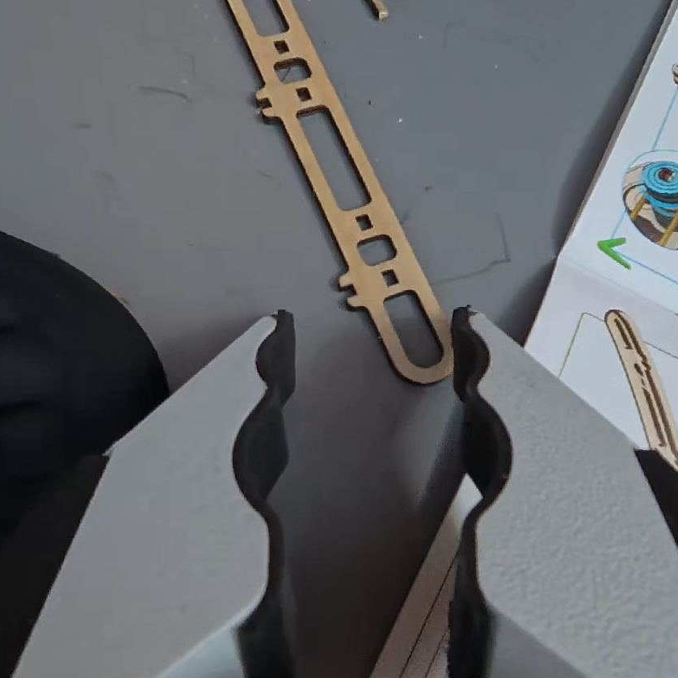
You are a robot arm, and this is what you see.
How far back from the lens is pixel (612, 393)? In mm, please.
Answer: ~147 mm
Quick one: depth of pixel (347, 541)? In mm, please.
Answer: ~141 mm
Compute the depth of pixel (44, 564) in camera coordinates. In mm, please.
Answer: ~78 mm
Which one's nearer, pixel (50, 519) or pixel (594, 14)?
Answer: Pixel (50, 519)
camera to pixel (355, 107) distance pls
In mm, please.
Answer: ~183 mm
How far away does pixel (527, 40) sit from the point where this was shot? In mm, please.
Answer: ~197 mm
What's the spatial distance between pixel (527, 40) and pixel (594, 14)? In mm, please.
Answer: ~25 mm
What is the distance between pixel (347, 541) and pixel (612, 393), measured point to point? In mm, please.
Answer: ~70 mm
